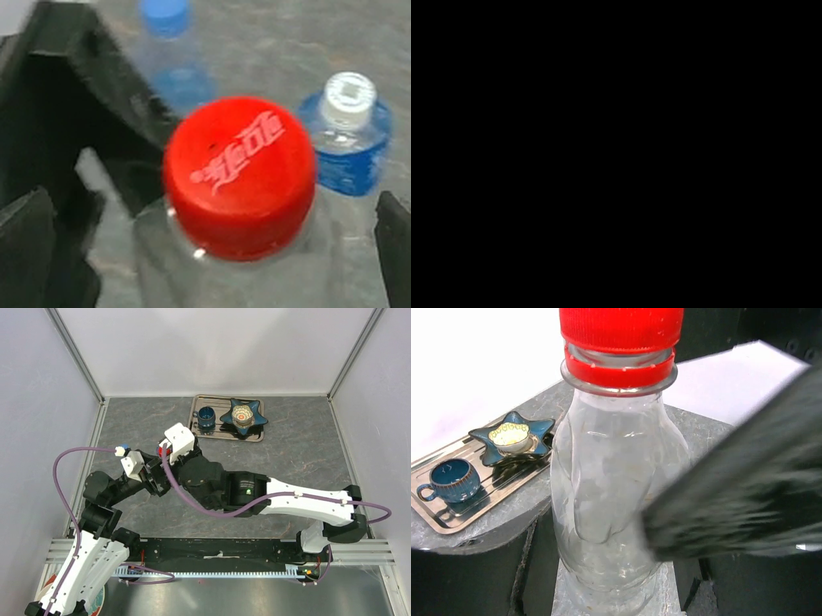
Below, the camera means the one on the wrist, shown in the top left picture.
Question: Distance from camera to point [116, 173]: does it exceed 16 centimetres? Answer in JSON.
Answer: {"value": true}

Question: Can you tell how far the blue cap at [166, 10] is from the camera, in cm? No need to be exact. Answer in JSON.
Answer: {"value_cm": 41}

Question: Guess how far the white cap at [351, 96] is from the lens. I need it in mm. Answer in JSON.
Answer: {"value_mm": 387}

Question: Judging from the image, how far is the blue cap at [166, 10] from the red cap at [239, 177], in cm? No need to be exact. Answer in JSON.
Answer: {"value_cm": 31}

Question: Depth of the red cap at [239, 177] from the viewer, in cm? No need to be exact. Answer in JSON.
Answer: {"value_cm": 12}

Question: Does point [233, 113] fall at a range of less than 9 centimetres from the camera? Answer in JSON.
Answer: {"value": false}

